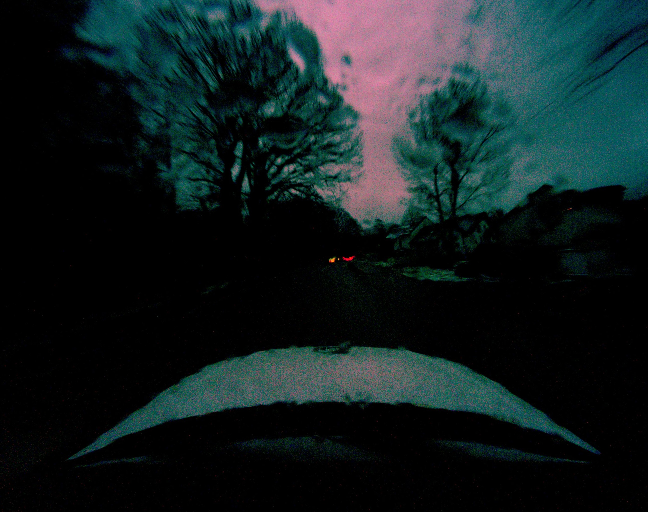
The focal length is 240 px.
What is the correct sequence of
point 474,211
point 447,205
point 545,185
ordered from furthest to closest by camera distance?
point 545,185, point 447,205, point 474,211

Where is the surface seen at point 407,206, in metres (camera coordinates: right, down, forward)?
(8.23, -4.96, 25.13)

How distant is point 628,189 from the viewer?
693cm

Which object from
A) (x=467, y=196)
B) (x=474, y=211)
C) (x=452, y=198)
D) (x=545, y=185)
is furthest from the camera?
(x=545, y=185)

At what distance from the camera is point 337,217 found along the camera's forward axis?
2164 centimetres

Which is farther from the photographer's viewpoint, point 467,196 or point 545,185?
point 545,185

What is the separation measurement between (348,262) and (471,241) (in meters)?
35.3

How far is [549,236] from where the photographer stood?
30228mm

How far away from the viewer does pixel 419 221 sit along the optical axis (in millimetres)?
61292

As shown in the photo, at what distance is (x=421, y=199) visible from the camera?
1077 inches

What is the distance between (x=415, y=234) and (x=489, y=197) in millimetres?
35796

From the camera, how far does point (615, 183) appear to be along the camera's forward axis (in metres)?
6.78

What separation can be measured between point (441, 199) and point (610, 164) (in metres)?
21.9

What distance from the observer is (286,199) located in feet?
44.8

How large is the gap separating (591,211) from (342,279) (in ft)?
103

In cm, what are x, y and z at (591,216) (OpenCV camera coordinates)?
(2941, -424, 2708)

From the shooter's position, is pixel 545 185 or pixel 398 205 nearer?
pixel 398 205

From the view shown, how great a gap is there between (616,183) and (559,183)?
31.9 meters

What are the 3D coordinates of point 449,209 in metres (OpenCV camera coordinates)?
(11.58, -4.29, 23.25)

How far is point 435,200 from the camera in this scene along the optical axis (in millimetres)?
23039

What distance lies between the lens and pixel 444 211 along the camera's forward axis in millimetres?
24234

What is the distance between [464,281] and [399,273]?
5264 millimetres

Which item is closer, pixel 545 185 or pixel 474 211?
pixel 474 211
